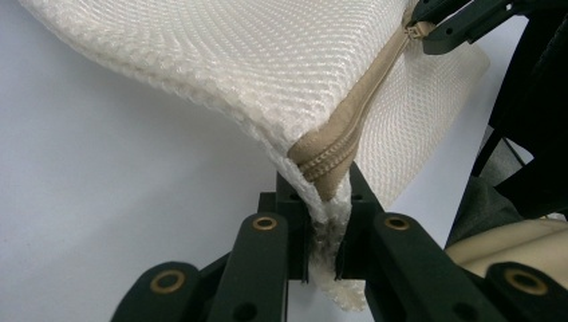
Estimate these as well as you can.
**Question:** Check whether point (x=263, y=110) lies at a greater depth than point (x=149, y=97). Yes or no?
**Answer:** No.

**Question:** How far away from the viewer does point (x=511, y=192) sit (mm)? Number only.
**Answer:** 345

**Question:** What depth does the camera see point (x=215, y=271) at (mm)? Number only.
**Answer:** 63

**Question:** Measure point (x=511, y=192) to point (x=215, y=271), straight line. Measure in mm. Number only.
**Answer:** 404

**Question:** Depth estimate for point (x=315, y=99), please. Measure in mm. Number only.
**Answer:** 78

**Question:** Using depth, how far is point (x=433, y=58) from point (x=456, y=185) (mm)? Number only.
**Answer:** 90

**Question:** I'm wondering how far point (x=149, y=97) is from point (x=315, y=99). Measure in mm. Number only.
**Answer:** 79

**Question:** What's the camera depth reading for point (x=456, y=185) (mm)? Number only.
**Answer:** 171

